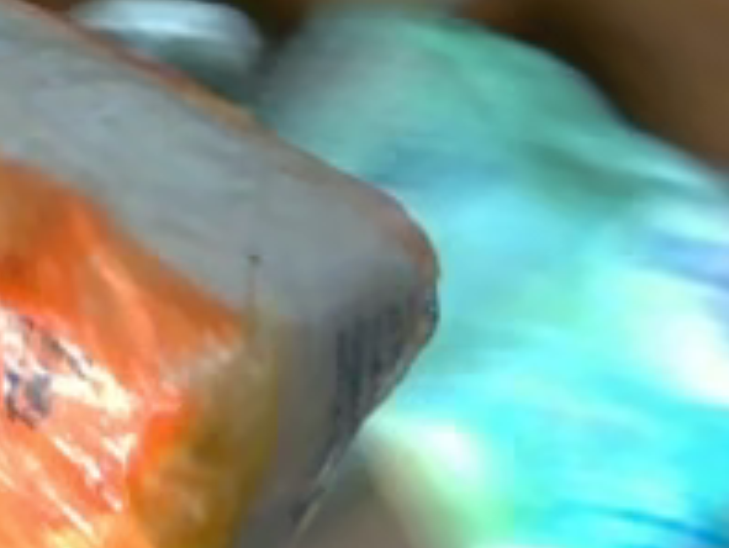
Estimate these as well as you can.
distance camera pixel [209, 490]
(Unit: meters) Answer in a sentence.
The depth of pixel [209, 490] is 0.067 m.
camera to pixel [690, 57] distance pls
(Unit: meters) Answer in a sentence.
Along the camera's viewing axis, pixel [690, 57] is 0.247 m out.
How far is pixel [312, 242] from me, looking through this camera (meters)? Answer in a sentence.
The scene depth at pixel [312, 242] is 0.077 m.
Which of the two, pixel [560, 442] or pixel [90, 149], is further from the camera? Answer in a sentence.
Between pixel [560, 442] and pixel [90, 149], the object deeper in the scene is pixel [560, 442].
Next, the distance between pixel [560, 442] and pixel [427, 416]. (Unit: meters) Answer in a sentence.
The direct distance between pixel [560, 442] and pixel [427, 416] works out to 0.025 m.
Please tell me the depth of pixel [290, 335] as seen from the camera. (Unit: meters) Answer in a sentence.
The camera's distance to pixel [290, 335] comes out to 0.069 m.
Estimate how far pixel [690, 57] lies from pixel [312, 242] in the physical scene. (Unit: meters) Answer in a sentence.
Pixel [690, 57] lies at a distance from pixel [312, 242] of about 0.185 m.
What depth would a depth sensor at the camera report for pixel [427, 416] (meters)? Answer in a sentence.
In this image, the depth of pixel [427, 416] is roughly 0.226 m.
